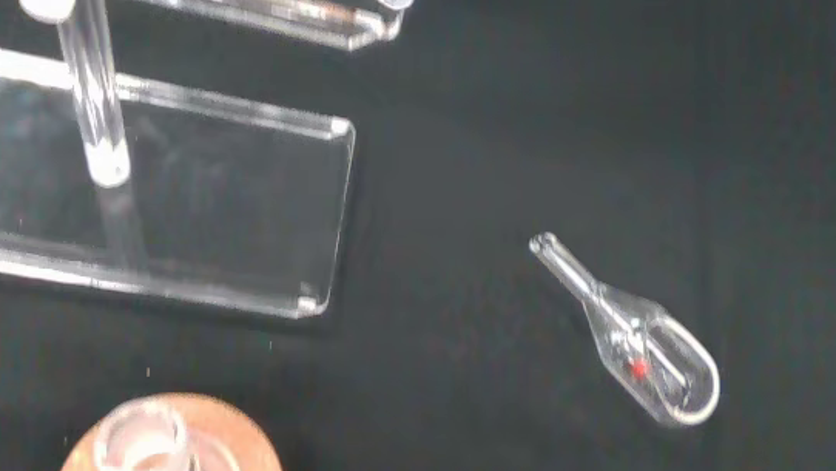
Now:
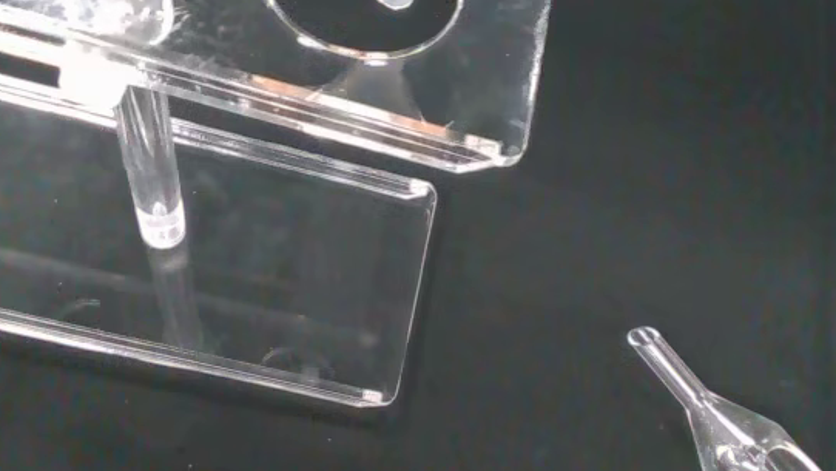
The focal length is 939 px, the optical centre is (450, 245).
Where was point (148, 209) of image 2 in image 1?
[95, 143]
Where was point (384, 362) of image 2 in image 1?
[316, 277]
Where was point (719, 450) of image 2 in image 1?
[613, 336]
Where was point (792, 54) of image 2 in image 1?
[664, 6]
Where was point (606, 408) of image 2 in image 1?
[515, 307]
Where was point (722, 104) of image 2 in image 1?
[605, 50]
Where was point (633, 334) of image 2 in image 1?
[533, 241]
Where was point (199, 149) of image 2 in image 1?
[139, 102]
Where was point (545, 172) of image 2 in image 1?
[451, 112]
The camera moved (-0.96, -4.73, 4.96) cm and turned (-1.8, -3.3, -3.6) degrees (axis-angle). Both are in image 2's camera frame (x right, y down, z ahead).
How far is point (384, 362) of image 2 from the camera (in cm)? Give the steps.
Match in image 1: (316, 277)
Lens distortion: small
Without the rotation = (316, 277) rotated by (1.8, 3.3, 3.6) degrees = (370, 241)
Parallax in y = 241 - 362 = -121 px
Pixels from centre = 241 - 245 = -4 px
Depth = (focal length * move down - pixels from centre * move ahead) / parallax = (939 * (-4.73) - (-4) * 4.96) / (-121) = (-4441.47 - (-19.84)) / (-121) = -4421.63 / (-121) = 36.5 cm
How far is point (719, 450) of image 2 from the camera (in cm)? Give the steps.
Match in image 1: (613, 336)
Lens distortion: small
Without the rotation = (613, 336) rotated by (1.8, 3.3, 3.6) degrees = (664, 319)
Parallax in y = 319 - 450 = -131 px
Pixels from centre = 319 - 245 = 74 px
Depth = (focal length * move down - pixels from centre * move ahead) / parallax = (939 * (-4.73) - 74 * 4.96) / (-131) = (-4441.47 - 367.04) / (-131) = -4808.51 / (-131) = 36.7 cm
